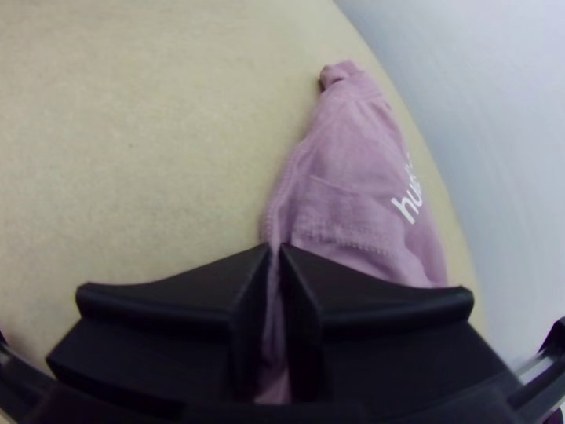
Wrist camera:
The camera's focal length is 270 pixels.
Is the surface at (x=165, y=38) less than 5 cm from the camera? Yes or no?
no
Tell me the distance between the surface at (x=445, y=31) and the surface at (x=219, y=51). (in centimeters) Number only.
45.2
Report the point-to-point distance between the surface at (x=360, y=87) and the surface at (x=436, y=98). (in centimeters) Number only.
31.8
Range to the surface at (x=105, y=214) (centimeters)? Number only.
8.1
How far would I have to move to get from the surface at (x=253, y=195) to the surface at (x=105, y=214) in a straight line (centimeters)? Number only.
6.7
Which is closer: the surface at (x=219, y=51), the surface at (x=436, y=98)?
surface at (x=219, y=51)
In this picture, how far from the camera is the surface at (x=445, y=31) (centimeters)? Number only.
34.1
